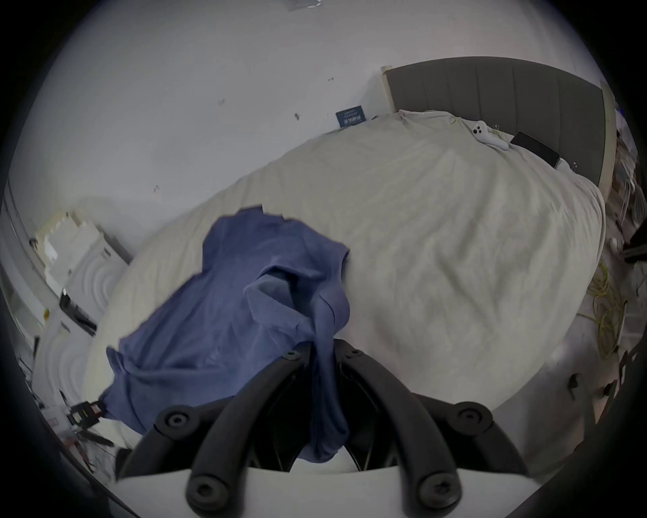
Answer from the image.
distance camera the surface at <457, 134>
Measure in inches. 17.0 inches.
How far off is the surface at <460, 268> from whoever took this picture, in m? 0.194 metres.
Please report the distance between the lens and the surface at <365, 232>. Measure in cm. 29.4 centimetres.
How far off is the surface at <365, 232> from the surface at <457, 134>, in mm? 536 millimetres.
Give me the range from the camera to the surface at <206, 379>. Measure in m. 0.190 metres.
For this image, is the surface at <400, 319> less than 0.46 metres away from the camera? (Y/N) Y.
